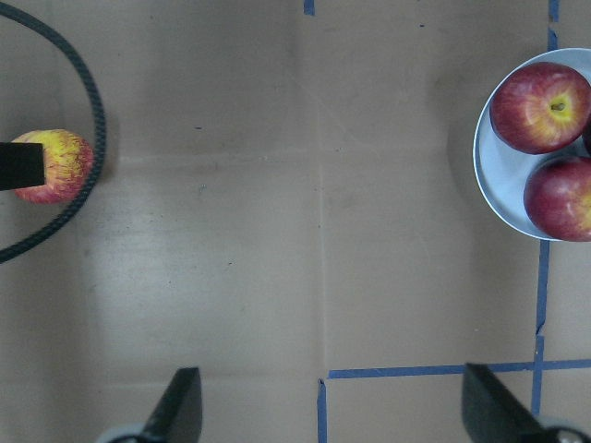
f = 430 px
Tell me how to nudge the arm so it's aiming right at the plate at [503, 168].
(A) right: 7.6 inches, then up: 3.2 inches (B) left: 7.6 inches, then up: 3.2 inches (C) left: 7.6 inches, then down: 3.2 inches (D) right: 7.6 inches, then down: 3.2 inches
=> A
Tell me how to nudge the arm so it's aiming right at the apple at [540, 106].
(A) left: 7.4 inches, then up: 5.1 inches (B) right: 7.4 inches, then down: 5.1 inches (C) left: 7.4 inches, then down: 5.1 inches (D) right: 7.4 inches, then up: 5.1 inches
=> D
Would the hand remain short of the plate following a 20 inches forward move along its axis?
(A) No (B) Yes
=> A
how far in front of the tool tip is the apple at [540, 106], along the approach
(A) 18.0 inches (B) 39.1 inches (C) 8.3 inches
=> C
